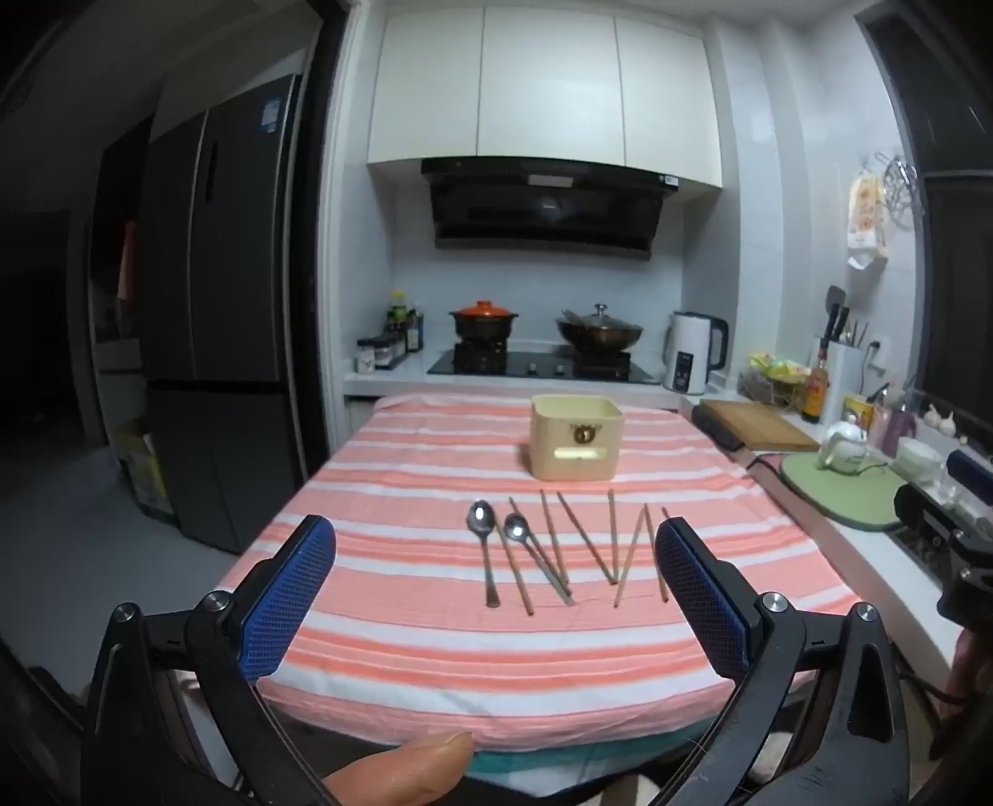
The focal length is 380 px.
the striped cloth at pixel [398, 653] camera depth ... 12 inches.
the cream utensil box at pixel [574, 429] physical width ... 7 inches.
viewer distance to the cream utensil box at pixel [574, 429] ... 26 inches.
